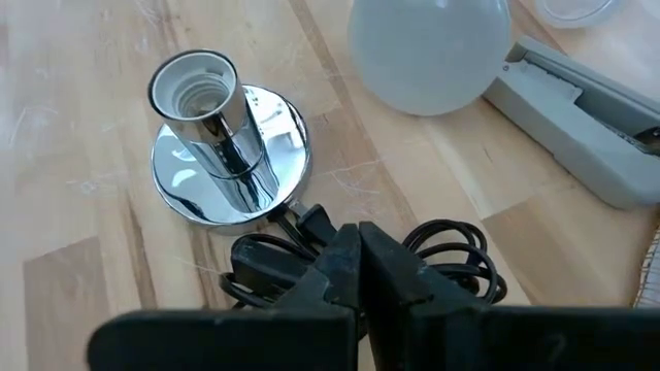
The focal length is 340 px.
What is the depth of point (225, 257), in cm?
19.7
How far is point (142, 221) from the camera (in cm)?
20.6
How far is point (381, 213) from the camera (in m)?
0.21
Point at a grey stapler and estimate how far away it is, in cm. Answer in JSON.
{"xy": [583, 114], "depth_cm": 20.1}
